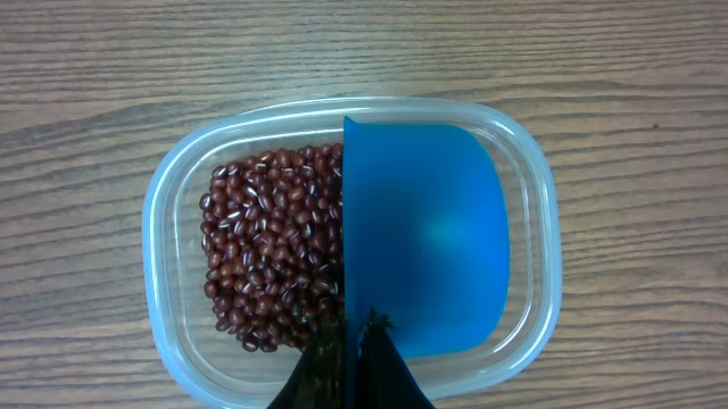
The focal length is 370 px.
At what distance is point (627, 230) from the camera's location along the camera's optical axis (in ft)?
0.755

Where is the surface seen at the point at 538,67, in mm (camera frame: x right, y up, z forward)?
(108, 82, 222)

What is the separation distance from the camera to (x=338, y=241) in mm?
159

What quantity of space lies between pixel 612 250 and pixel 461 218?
0.550 feet

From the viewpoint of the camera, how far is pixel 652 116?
230 millimetres

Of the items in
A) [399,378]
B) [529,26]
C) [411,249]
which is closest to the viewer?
[399,378]

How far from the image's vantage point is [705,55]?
0.233m

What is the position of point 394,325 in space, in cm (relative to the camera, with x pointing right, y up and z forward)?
(1.1, -3.9, 11.7)

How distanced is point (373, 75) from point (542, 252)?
0.429ft

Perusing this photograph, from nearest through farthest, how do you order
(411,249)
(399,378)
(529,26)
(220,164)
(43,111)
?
1. (399,378)
2. (411,249)
3. (220,164)
4. (43,111)
5. (529,26)

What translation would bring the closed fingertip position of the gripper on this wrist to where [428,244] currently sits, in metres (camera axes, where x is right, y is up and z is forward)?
(0.022, 0.021, 0.023)

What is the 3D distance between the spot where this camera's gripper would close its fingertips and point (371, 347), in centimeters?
2.0

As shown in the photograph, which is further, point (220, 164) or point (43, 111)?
point (43, 111)

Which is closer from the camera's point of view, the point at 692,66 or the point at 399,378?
the point at 399,378

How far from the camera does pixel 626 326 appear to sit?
9.11 inches

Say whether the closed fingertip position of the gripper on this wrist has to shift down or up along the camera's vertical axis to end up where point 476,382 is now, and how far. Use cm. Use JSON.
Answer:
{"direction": "down", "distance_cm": 3.7}

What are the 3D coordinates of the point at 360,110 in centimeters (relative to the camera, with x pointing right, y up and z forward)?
(0.0, 3.6, 14.5)

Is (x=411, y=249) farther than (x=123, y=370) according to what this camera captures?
No

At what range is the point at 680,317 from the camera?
0.771 ft

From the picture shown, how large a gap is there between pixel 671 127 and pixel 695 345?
0.142 metres

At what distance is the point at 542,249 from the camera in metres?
0.150

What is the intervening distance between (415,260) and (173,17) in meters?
0.190

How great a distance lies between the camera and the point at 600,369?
23.0 cm

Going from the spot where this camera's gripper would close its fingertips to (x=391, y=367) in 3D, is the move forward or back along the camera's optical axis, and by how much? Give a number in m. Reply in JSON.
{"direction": "back", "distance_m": 0.028}

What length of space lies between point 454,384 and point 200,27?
0.218 m

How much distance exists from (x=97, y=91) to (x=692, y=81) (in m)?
0.356

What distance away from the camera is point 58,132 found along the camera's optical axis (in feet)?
0.644
